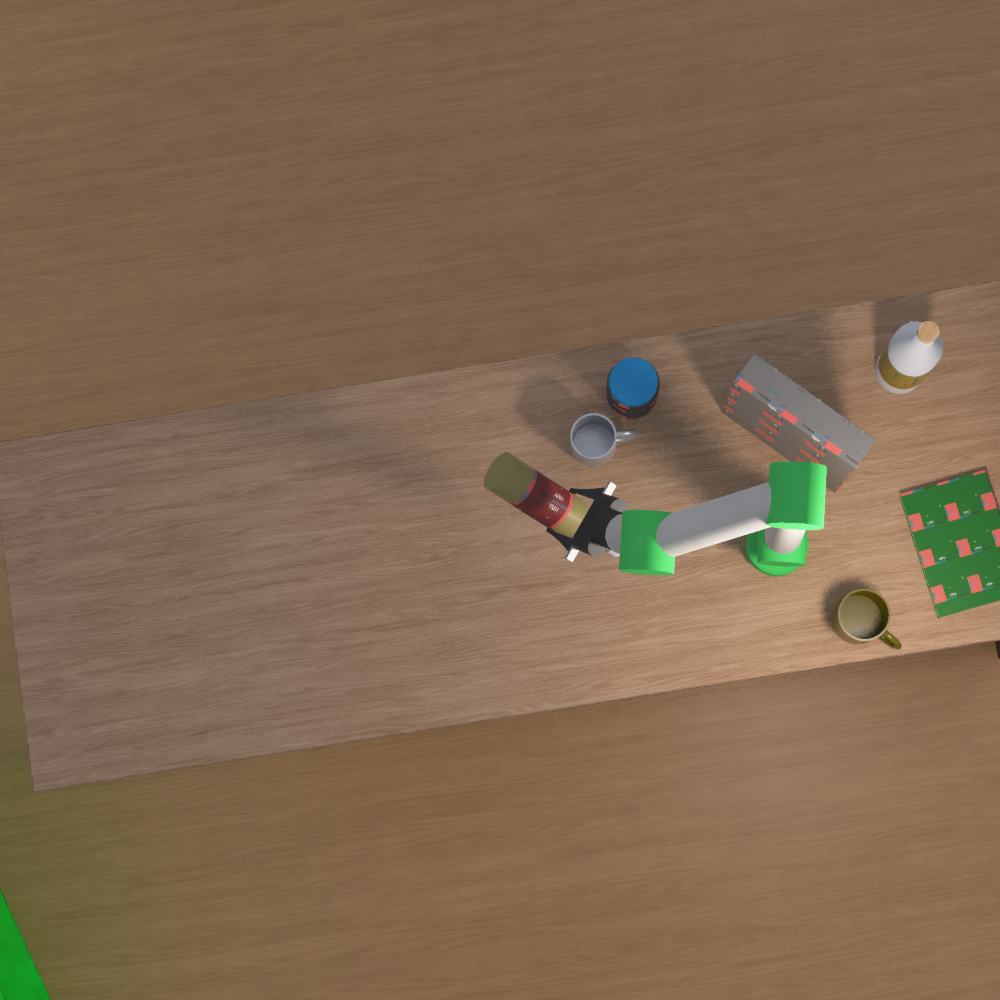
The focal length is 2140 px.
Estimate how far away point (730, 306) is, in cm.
426.5
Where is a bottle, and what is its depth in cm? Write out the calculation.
Location: (536, 495)
Endpoints: (490, 465), (580, 523)
Apparent size = sqrt((580 - 490)^2 + (523 - 465)^2) = 107 px
Actual size ≈ 15.3 cm
Distance = focal length * actual size / apparent size = 2140 * 15.3 / 107 = 306.0 cm
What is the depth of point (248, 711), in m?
3.33
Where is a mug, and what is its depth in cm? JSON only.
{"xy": [597, 439], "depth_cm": 335.6}
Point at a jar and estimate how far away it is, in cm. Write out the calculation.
Location: (632, 388)
Endpoints: (607, 388), (658, 388)
Apparent size = 658 - 607 = 51 px
Actual size ≈ 7.7 cm
Distance = focal length * actual size / apparent size = 2140 * 7.7 / 51 = 323.1 cm
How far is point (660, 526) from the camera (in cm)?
277.4
